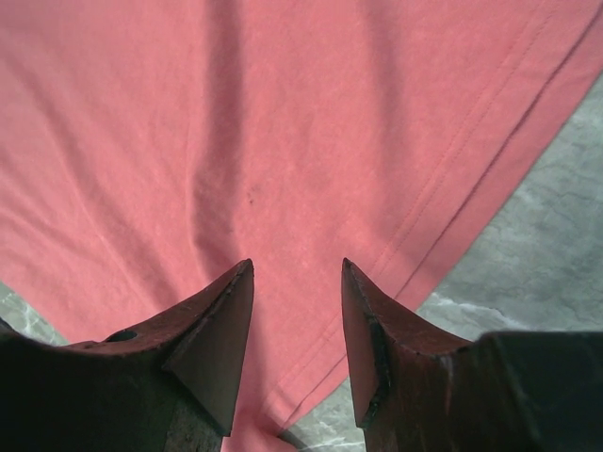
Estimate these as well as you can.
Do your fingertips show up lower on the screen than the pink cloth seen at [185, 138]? yes
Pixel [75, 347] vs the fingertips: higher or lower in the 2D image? lower
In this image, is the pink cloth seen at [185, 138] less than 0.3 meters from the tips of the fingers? yes
